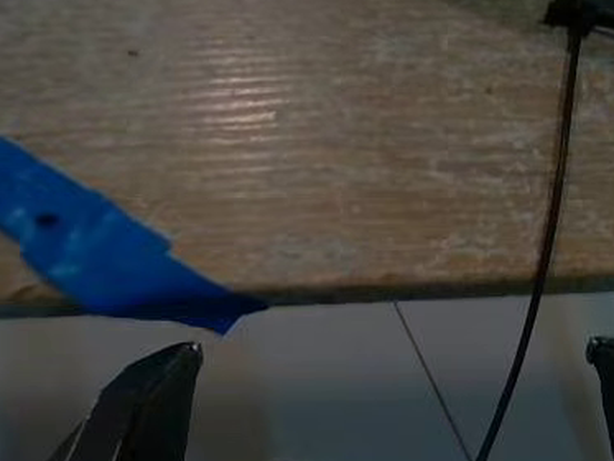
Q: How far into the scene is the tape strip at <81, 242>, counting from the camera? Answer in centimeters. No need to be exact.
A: roughly 14 centimeters
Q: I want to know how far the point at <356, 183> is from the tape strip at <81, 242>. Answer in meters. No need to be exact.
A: roughly 0.06 meters
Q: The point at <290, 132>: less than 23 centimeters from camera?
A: yep
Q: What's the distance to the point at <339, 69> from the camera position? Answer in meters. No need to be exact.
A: roughly 0.16 meters
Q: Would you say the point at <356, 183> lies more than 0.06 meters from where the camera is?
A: yep
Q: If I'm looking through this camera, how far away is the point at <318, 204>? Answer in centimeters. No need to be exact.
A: roughly 14 centimeters
